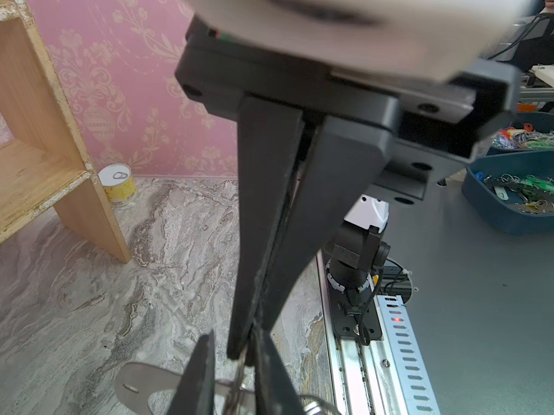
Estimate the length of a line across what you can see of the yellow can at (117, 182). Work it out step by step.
Actual size ≈ 9.5 cm
Endpoints: (111, 164), (125, 205)
Size in the image = √((125 - 111)² + (205 - 164)²) = 43 px
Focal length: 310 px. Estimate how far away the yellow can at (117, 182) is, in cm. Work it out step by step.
Depth = focal length × actual size / size in the image = 310 × 9.5 / 43 = 68.5 cm
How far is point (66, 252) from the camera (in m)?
0.618
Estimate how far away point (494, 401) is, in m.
0.393
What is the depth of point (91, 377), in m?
0.443
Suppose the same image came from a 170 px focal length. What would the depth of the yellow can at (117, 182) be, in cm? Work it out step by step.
Depth = focal length × actual size / size in the image = 170 × 9.5 / 43 = 37.6 cm
